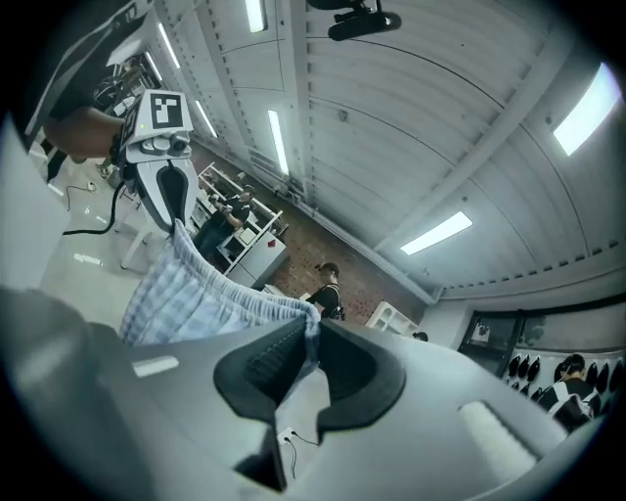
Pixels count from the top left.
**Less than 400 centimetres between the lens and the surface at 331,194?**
Yes

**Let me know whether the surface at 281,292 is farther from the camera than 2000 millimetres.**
Yes

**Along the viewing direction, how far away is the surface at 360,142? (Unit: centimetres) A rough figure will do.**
153 centimetres

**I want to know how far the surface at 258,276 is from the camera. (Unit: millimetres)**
2499 millimetres

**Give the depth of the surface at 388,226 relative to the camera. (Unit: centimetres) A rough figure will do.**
243 centimetres

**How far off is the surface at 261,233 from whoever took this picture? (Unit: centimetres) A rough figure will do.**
269 centimetres

